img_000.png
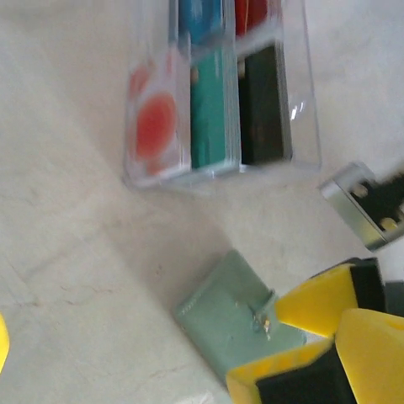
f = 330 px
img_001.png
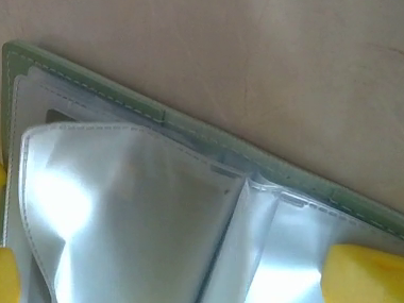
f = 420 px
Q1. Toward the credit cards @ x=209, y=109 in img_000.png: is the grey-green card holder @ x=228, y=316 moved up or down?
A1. up

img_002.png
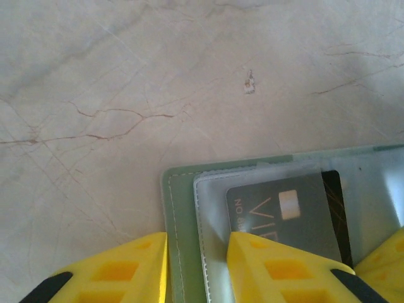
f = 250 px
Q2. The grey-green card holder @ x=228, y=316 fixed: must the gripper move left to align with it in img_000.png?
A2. No

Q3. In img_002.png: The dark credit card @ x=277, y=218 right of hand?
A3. Yes

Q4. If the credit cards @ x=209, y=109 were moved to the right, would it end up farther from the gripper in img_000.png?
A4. Yes

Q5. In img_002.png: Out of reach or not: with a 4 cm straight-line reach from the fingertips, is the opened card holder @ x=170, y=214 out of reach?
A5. No

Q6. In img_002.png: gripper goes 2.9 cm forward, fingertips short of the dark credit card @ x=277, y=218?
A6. No

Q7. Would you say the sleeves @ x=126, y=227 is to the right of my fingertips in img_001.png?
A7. No

